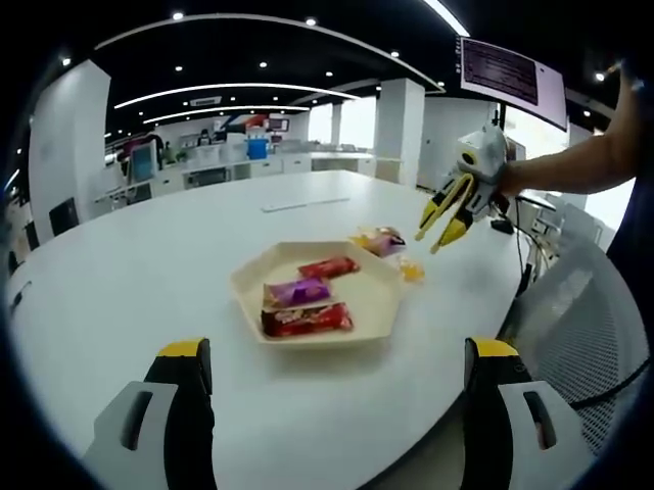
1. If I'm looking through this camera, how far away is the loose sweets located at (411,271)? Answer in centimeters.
32.6
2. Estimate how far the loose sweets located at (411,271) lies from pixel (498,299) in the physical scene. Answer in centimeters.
16.5
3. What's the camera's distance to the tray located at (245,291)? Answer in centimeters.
25.7
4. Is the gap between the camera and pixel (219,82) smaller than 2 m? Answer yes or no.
No.
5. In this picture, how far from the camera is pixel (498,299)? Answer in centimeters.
27.5
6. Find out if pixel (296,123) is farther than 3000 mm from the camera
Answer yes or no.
Yes.
